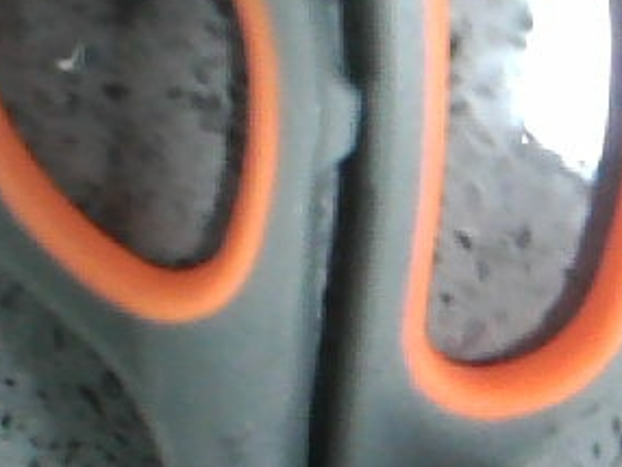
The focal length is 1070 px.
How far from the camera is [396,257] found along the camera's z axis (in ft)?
0.332

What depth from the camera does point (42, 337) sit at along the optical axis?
0.379 feet

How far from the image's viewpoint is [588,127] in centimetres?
10.8

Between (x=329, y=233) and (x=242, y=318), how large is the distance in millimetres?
12

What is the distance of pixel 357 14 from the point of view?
3.89 inches

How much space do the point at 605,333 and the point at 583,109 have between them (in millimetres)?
23

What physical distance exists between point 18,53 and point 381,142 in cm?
3.7

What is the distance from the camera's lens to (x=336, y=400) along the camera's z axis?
10.4 centimetres

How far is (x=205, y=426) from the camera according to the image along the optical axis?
102 millimetres

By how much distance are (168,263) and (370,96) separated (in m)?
0.027

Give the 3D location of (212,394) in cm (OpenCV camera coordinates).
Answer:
(-0.9, 1.5, 10.1)

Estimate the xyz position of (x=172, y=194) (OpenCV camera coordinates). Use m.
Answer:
(-0.014, -0.004, 0.108)

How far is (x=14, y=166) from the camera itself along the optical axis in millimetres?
106

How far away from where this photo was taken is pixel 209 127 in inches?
4.21

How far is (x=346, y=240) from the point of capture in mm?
102

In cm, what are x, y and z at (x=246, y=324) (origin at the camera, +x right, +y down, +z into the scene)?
(-0.6, 0.9, 10.0)
